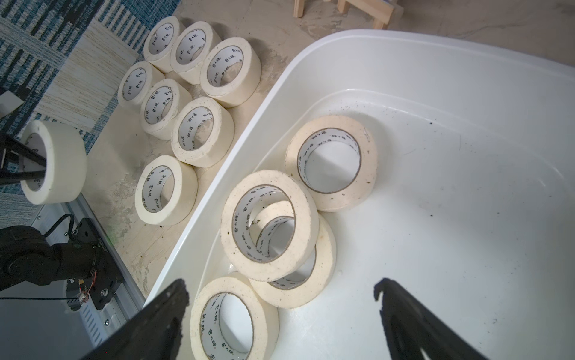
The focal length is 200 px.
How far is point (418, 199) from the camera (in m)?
0.243
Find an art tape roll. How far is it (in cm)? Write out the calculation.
Pixel: (334, 128)
Endpoints: (305, 124), (366, 197)
Span in the image = sqrt((366 - 305)^2 + (197 - 124)^2) = 95 px
True span ≈ 12.1 cm
Depth = focal length * true span / span in the image = 200 * 12.1 / 95 = 25.5 cm
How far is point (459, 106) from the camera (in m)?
0.227
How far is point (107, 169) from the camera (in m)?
0.500
